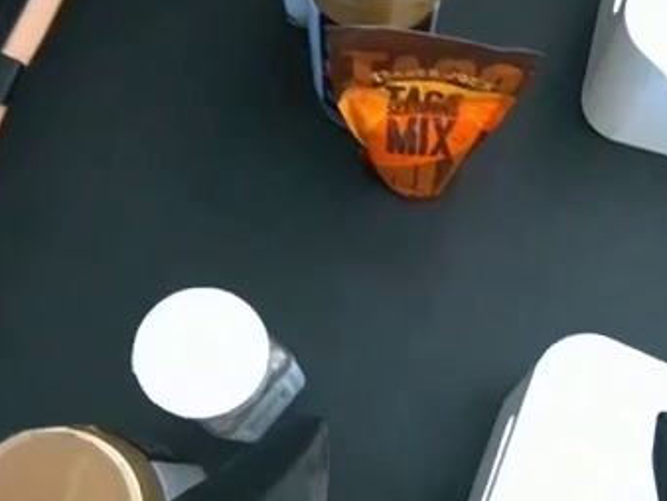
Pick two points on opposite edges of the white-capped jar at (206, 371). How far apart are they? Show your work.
Actual size: about 4.3 cm
Edges: (170, 413), (258, 314)
Size in the image = sqrt((258 - 170)^2 + (413 - 314)^2) = 132 px
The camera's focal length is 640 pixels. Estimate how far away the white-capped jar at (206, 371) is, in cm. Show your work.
Depth = focal length * actual size / size in the image = 640 * 4.3 / 132 = 20.8 cm
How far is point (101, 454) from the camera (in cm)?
19.6
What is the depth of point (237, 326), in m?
0.214
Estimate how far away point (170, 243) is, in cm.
32.8
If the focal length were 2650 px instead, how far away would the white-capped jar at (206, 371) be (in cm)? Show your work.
Depth = focal length * actual size / size in the image = 2650 * 4.3 / 132 = 86.3 cm
